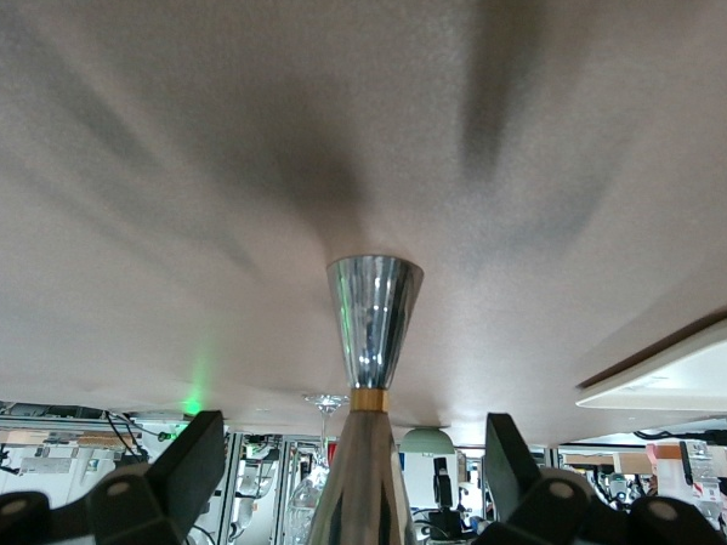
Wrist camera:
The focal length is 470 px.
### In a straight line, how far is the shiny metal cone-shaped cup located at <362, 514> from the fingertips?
23 millimeters.

